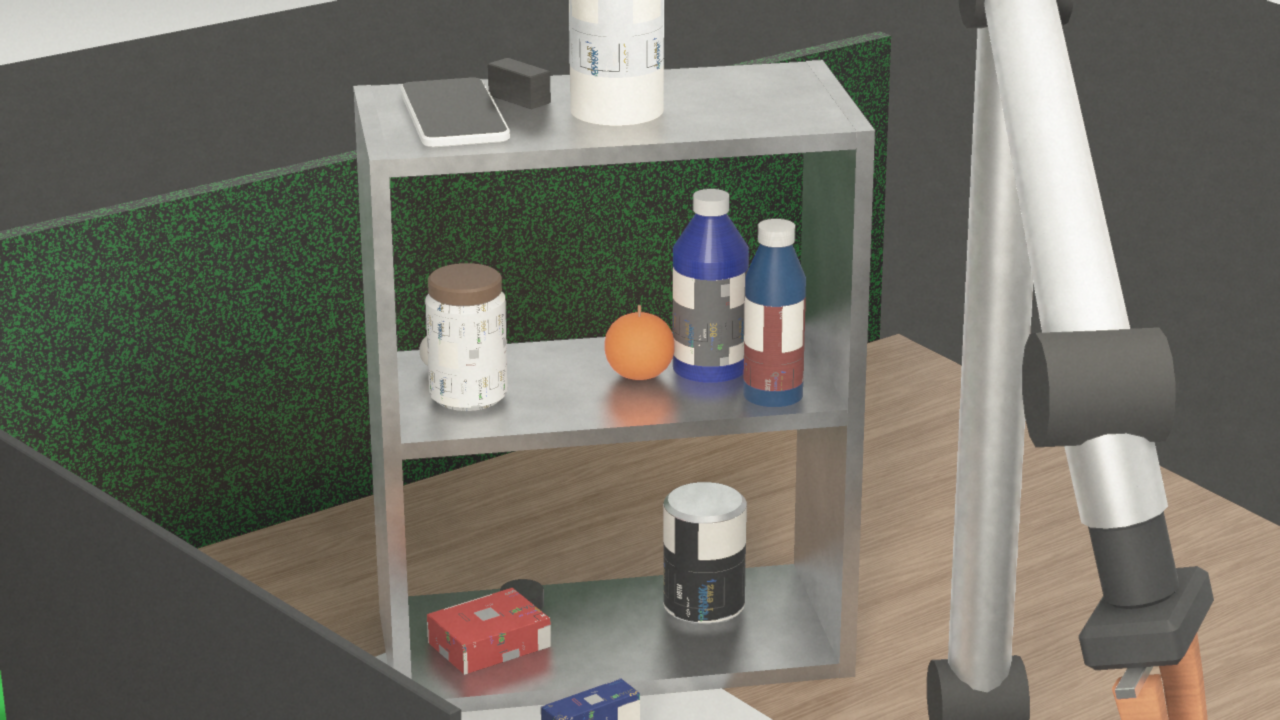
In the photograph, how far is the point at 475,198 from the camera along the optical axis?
265.4 centimetres

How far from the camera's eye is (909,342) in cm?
298.5

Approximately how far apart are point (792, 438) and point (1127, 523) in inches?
54.41

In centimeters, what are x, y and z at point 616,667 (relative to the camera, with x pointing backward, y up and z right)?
(-231.3, -26.8, -2.1)

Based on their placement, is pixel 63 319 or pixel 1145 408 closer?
pixel 1145 408

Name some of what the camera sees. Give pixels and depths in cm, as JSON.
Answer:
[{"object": "bottle", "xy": [709, 293], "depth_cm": 223.3}, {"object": "phone", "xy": [454, 112], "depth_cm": 213.6}]

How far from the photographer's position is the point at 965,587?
1.939 m

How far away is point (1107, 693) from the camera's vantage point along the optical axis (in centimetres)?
230.1

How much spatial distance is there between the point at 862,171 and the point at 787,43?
4704mm

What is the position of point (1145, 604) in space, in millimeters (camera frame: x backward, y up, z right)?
(-1398, -129, 266)

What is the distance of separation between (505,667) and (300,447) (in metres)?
0.428

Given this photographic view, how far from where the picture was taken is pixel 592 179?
2.733m

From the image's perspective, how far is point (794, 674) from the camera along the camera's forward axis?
231.5cm

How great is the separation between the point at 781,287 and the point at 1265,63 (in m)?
4.723

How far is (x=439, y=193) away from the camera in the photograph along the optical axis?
2.627m

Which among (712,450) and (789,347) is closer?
(789,347)

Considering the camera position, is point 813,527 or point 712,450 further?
point 712,450

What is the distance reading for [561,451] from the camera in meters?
2.736
